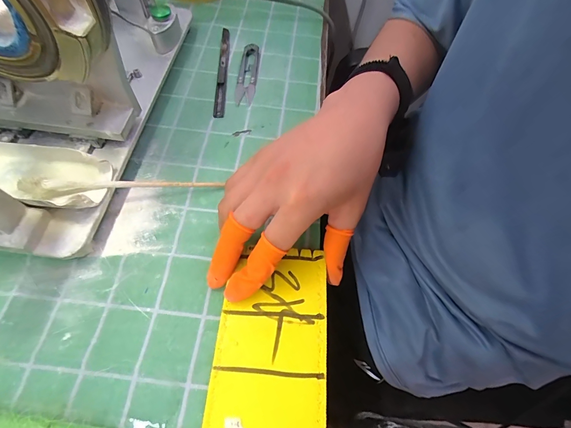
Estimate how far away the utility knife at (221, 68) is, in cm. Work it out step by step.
Edge pixels: (228, 29), (218, 118)
Actual size across the line of sight ~ 11.2 cm
Apparent size = sqrt((228 - 218)**2 + (118 - 29)**2) = 90 px
Focal length ~ 300 px
Depth = focal length * actual size / apparent size = 300 * 11.2 / 90 = 37.3 cm
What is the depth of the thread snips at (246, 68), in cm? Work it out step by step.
Edge pixels: (248, 44), (239, 104)
Actual size across the line of sight ~ 7.5 cm
Apparent size = sqrt((248 - 239)**2 + (104 - 44)**2) = 61 px
Depth = focal length * actual size / apparent size = 300 * 7.5 / 61 = 36.9 cm
